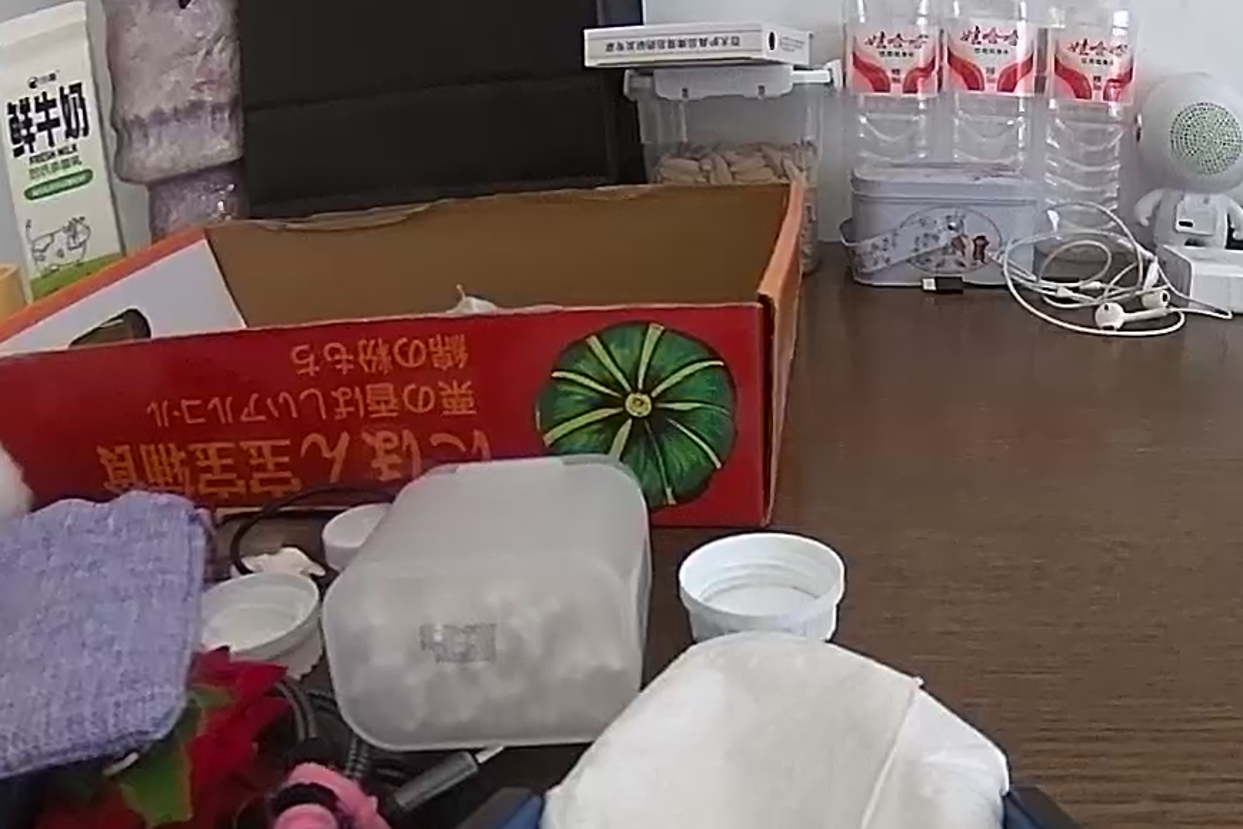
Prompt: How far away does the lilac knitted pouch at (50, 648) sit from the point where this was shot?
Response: From the lens, the lilac knitted pouch at (50, 648) is about 7.3 inches away.

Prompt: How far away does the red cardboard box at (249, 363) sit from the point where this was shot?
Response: From the lens, the red cardboard box at (249, 363) is about 11.7 inches away.

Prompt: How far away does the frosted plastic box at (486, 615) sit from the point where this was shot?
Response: From the lens, the frosted plastic box at (486, 615) is about 7.7 inches away.

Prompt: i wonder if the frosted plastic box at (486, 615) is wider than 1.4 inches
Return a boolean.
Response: true

